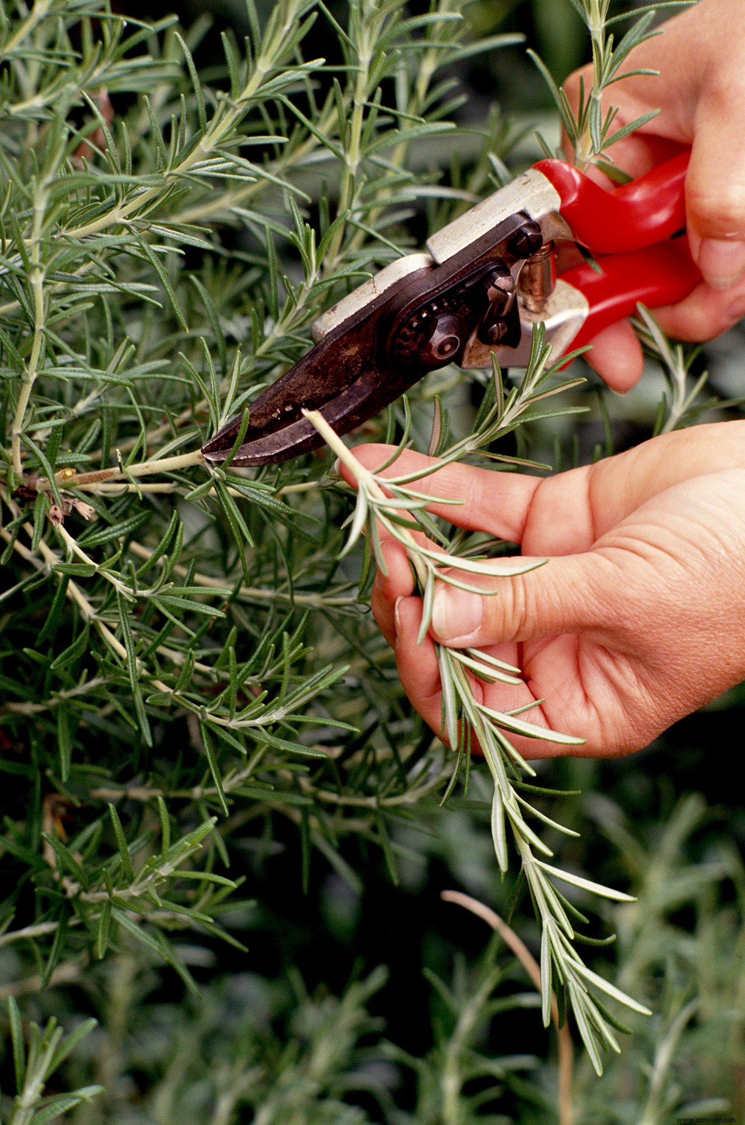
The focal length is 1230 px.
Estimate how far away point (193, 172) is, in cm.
31.9
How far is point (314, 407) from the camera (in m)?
0.354
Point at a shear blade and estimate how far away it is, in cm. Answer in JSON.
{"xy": [324, 389], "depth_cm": 35.3}
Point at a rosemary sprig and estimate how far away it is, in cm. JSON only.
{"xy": [485, 667], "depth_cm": 32.6}
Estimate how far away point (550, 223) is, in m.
0.360
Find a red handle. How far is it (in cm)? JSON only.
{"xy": [621, 205], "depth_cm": 38.5}
